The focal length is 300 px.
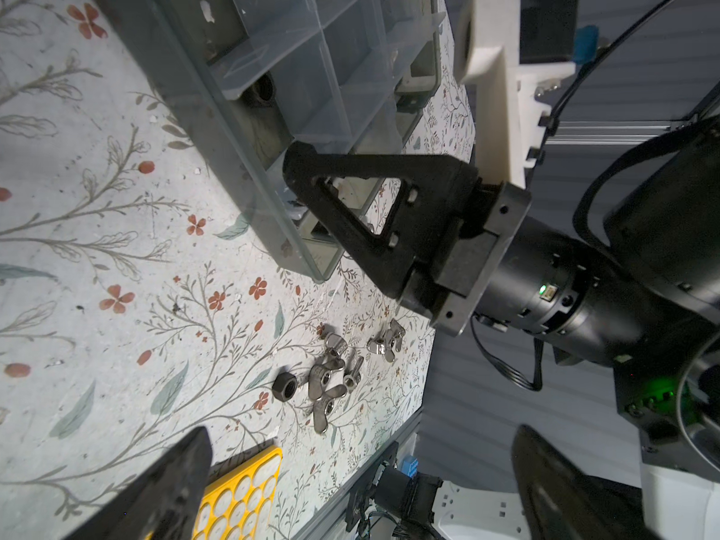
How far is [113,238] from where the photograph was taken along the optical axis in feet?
0.487

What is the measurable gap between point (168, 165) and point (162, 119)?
21mm

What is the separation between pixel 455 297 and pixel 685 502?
0.764 feet

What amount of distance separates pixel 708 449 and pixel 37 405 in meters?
0.320

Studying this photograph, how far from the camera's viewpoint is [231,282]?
0.214 metres

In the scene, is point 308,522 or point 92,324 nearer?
point 92,324

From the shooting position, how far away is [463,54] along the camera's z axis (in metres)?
0.147

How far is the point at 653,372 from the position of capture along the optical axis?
154 mm

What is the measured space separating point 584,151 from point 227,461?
91.5cm

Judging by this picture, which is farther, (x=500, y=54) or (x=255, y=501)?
(x=255, y=501)

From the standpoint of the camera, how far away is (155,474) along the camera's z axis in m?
0.073

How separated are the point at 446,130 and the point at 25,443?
0.642m

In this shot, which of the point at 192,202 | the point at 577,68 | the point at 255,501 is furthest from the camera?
the point at 255,501

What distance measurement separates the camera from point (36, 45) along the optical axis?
11.6cm

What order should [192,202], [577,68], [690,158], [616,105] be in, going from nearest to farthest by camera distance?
[690,158] < [577,68] < [192,202] < [616,105]

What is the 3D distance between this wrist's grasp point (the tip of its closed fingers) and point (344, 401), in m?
0.336

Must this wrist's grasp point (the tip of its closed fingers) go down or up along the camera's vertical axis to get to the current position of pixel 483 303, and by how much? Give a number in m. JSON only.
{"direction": "up", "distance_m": 0.035}

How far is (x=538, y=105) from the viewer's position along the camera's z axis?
14.6 cm

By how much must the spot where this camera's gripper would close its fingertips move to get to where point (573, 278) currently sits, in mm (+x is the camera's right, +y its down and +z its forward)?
(108, -47, 58)

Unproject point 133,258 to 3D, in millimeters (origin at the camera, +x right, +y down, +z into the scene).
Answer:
(-118, -6, 158)

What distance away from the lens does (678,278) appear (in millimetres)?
126

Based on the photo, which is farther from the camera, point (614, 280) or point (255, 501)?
point (255, 501)

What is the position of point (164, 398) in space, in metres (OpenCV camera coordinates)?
(-0.120, 0.074, 0.186)

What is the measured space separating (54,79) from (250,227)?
4.52 inches

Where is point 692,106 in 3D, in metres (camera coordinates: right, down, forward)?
(0.656, -0.302, 0.594)

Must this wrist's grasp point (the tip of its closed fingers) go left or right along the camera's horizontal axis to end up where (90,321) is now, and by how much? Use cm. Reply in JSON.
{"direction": "left", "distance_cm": 13.0}

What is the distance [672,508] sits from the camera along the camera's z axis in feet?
0.688
